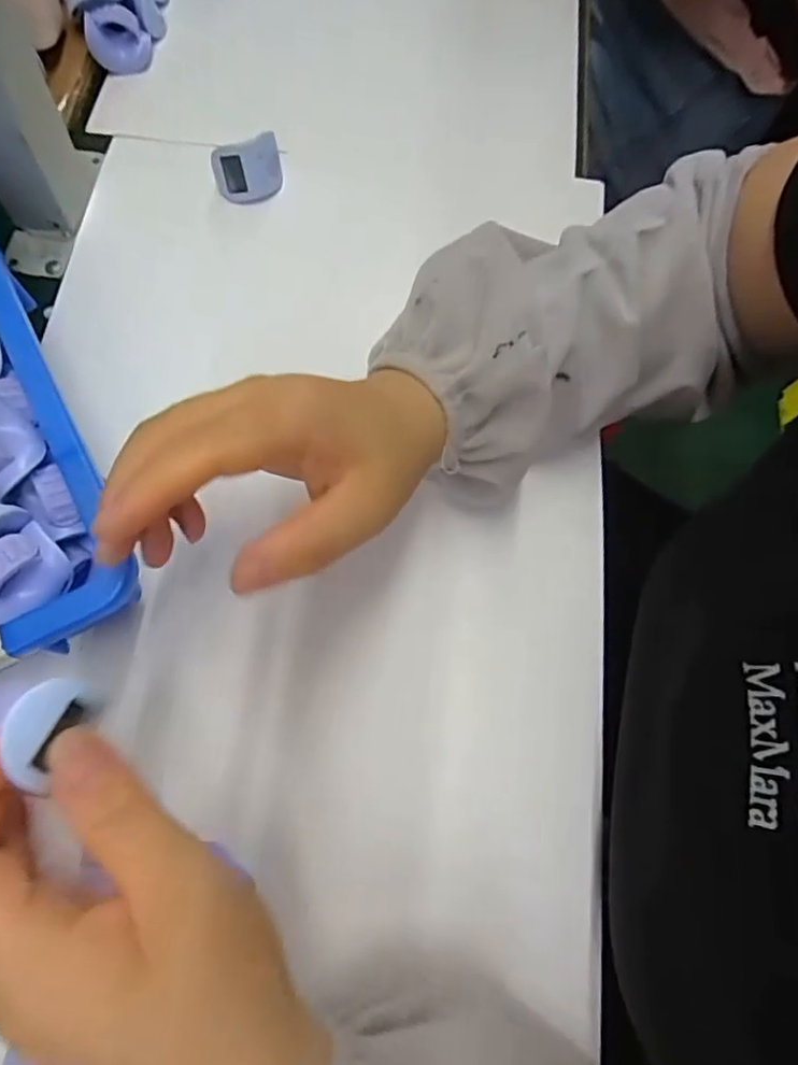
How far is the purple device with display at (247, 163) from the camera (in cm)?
38.4
